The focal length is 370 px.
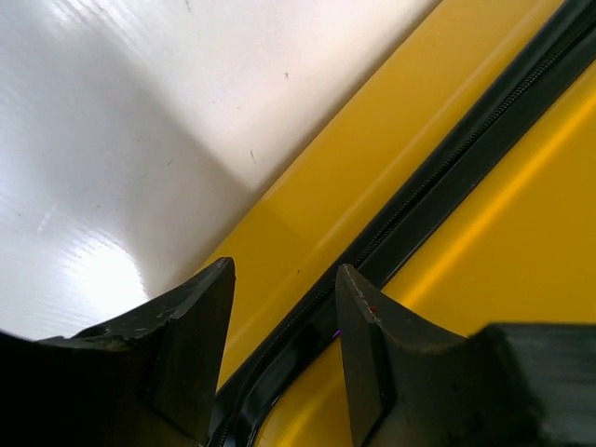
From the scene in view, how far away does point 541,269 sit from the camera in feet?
0.51

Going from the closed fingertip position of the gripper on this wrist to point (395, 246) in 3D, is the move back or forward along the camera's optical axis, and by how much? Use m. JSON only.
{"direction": "forward", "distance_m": 0.026}

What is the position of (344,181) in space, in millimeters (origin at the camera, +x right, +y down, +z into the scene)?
(28, -28, 221)

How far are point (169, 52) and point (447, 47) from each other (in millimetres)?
168

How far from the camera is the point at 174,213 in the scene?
238mm

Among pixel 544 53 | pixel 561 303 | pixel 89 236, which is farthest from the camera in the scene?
pixel 89 236

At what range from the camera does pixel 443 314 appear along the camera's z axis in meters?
0.16

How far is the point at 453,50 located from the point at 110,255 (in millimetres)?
248

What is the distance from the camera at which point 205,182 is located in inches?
9.44

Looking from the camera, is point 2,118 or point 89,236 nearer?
point 2,118

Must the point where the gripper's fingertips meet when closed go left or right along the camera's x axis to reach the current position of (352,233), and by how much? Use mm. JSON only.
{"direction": "right", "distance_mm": 35}

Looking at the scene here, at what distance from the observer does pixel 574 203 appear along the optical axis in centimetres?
16.0

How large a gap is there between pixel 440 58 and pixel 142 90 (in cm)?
17.9

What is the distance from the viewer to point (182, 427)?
0.09m

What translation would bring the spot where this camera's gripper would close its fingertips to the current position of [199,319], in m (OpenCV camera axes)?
(-0.021, 0.009, -0.048)

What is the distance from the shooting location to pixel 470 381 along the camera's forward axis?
40mm

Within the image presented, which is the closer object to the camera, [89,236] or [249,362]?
[249,362]

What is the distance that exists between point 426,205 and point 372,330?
0.370 ft

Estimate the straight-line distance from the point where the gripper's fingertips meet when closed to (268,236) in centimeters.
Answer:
8.6

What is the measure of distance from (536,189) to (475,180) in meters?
0.03

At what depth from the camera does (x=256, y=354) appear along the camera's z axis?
0.18m

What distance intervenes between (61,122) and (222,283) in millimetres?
126

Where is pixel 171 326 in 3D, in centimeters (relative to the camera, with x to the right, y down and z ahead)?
(-2.8, 2.2, 8.1)

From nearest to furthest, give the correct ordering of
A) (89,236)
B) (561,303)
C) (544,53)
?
(561,303) → (544,53) → (89,236)

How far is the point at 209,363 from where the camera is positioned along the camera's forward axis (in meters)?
0.11

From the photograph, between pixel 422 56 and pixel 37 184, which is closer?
pixel 37 184

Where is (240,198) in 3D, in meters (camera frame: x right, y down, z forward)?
(-0.041, -0.020, 0.261)
